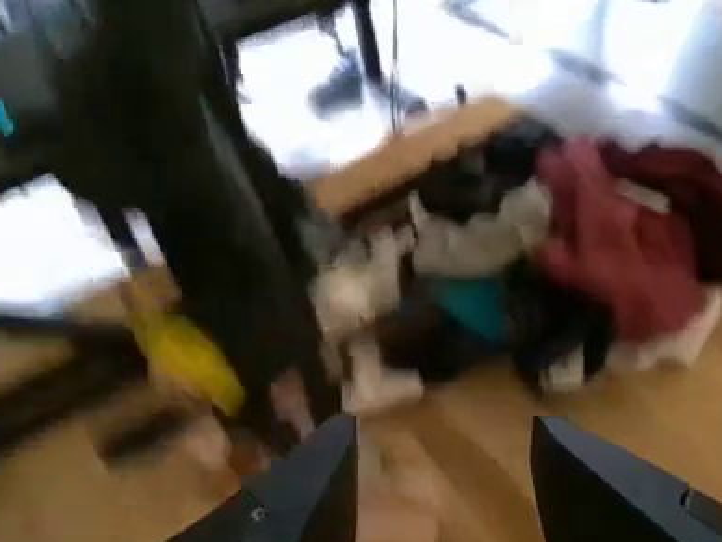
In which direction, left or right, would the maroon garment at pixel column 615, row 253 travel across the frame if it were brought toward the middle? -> Left
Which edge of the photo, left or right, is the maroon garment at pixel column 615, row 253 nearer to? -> Right
